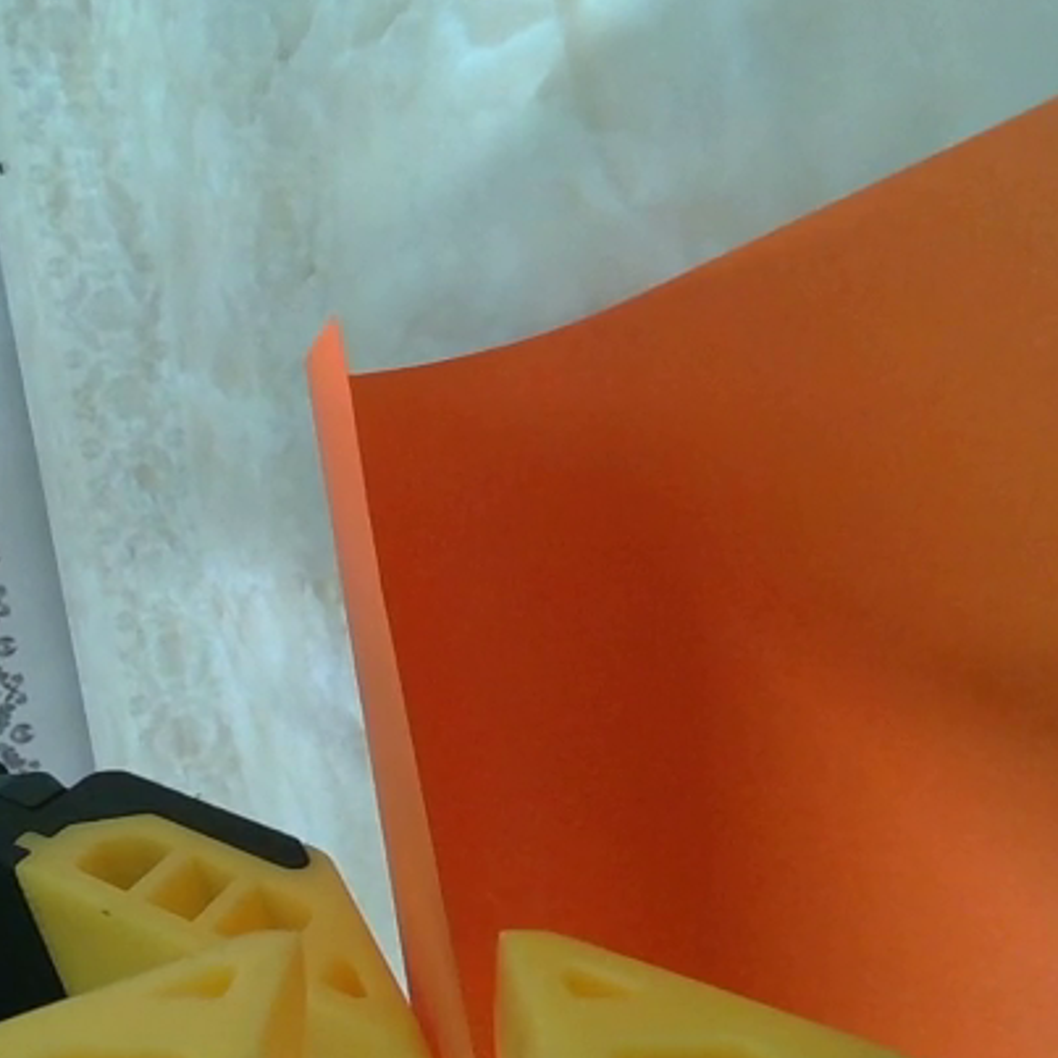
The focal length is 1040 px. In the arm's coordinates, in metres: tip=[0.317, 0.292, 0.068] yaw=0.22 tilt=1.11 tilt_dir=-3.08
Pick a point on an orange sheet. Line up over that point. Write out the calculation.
Orange sheet: pixel (791, 592)
Going straight down, the gripper lands at: (818, 837)
Error right in the picture ≈ -0.007 m
Error up in the picture ≈ 0.027 m
Picture right, in the arm's axes = (cos(yaw), sin(yaw)) = (cos(0.22), sin(0.22)) = (0.976, 0.218)
Picture up, in the arm's axes = (-sin(yaw), cos(yaw)) = (-0.218, 0.976)
Move = error right × picture right + error up × picture up = -0.007 × (0.976, 0.218) + 0.027 × (-0.218, 0.976) = (-0.013, 0.025) m
Goal = tip + move = (0.317, 0.292) + (-0.013, 0.025) = (0.304, 0.317) m
Distance to move = √((-0.013)² + 0.025²) = 0.028 m
Lined up before moving (within 0.02 m)? 0.028 ≥ 0.02, so no
